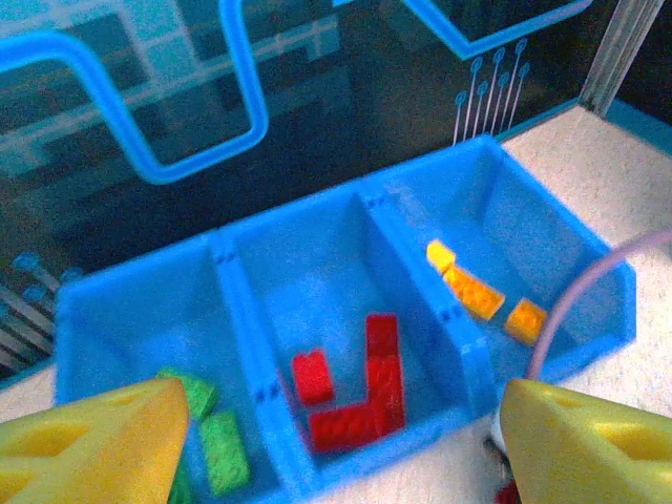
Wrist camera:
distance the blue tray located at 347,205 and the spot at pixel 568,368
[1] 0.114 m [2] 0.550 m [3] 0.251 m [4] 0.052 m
3
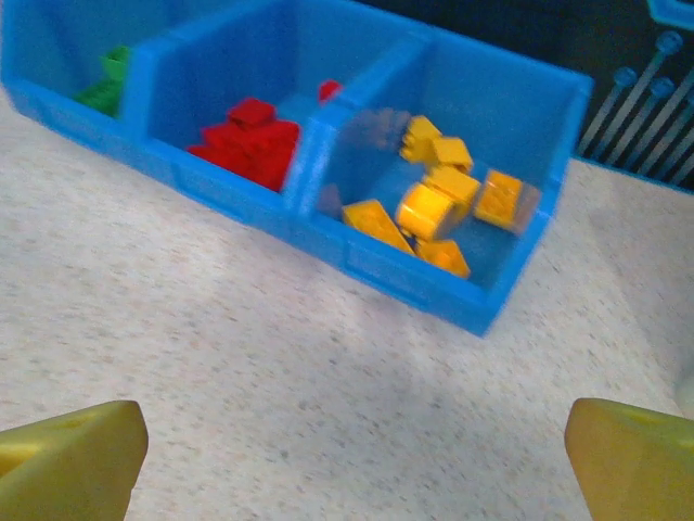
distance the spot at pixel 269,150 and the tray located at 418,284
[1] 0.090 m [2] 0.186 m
2
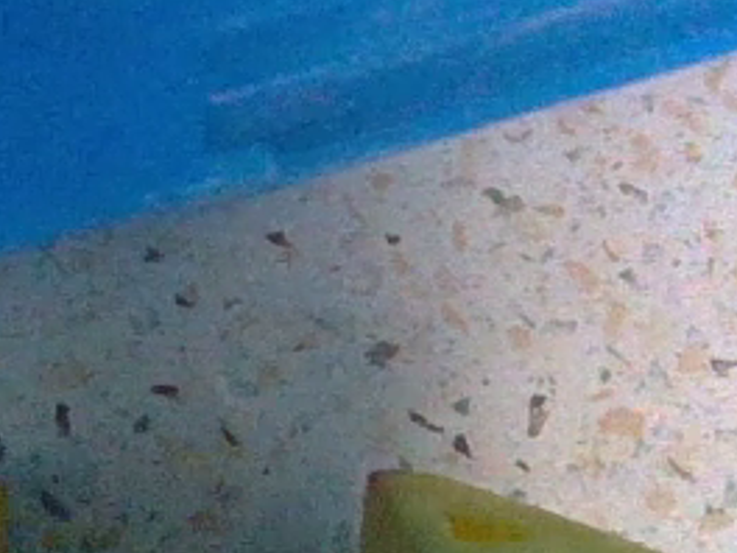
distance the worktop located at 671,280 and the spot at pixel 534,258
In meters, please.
0.014 m.
